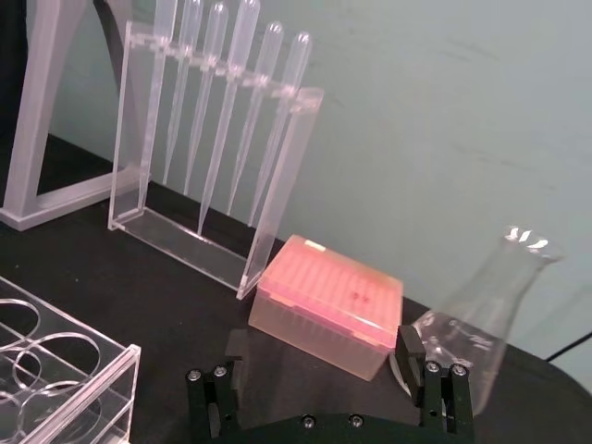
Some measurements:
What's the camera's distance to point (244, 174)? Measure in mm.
roughly 768 millimeters

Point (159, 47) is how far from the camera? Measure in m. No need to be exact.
roughly 0.30 meters

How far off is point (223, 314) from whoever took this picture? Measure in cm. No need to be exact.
roughly 33 centimeters

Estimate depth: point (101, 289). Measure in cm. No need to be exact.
roughly 31 centimeters

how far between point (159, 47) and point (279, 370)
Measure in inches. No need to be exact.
roughly 11 inches

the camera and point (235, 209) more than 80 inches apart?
no

